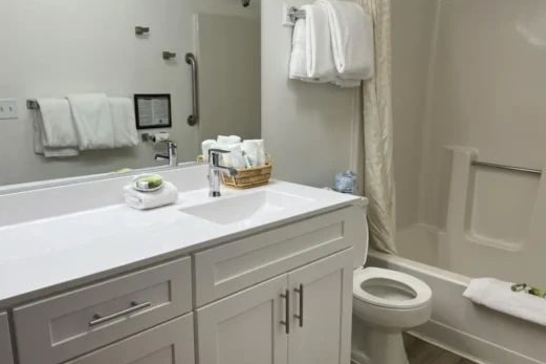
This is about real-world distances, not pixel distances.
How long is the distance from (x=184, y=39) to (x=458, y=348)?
1889 mm

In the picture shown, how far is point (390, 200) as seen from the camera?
102 inches

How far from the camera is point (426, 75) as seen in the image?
310cm

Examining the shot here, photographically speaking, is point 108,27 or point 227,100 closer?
point 108,27

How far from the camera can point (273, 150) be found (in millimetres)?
2191

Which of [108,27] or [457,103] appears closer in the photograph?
[108,27]

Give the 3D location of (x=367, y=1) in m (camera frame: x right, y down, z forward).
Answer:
(0.47, -0.89, 2.33)

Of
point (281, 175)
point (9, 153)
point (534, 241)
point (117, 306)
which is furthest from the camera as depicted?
point (534, 241)

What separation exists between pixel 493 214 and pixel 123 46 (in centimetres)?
235

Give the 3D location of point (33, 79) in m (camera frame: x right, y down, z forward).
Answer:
(-0.76, -0.32, 1.45)

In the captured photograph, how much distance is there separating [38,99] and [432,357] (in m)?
2.02

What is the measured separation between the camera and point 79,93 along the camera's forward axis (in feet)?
5.12

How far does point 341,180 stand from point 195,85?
905 mm

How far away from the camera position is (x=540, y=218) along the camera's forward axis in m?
2.64

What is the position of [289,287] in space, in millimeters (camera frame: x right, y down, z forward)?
(55, 350, 1551)

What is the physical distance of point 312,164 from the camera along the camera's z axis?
2366 millimetres

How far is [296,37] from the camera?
2096 mm

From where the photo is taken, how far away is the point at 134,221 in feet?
4.81

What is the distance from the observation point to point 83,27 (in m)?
1.54

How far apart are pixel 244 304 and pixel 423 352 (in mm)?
1280

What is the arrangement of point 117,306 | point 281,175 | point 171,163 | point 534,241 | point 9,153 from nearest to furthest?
point 117,306 < point 9,153 < point 171,163 < point 281,175 < point 534,241

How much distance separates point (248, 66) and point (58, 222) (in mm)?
1058

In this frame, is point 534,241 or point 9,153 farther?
point 534,241
